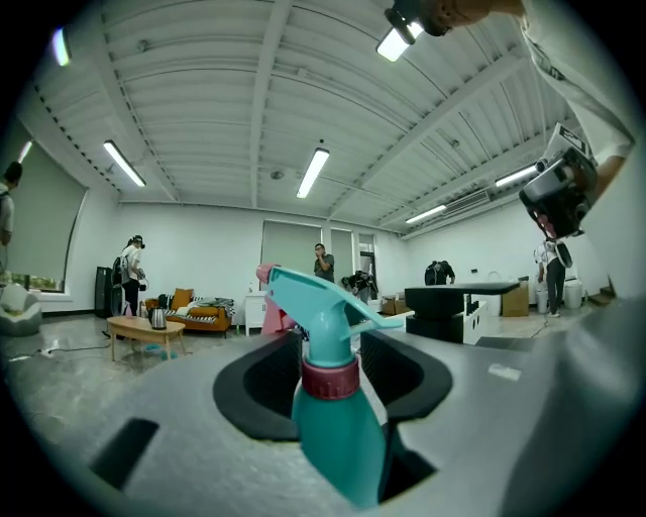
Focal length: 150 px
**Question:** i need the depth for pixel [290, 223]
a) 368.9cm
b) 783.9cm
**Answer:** a

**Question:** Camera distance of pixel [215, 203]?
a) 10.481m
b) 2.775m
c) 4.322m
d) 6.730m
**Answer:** b

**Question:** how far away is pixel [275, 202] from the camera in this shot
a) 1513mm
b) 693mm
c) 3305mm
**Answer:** c

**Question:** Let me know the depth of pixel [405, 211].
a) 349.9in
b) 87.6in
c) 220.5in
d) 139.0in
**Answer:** d

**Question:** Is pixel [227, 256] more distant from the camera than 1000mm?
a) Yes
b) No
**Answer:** a

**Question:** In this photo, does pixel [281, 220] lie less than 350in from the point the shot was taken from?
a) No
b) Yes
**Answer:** b

